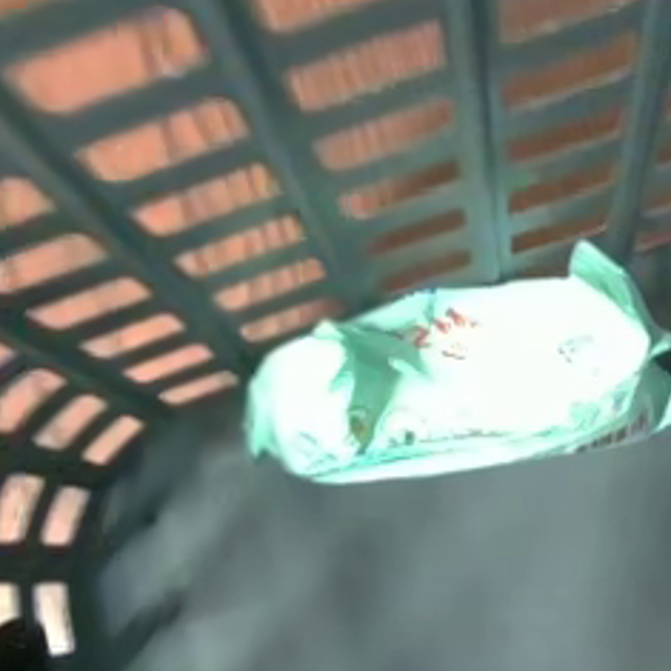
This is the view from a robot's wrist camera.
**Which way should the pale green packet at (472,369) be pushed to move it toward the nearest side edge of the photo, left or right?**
right

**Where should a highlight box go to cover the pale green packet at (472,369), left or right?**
right

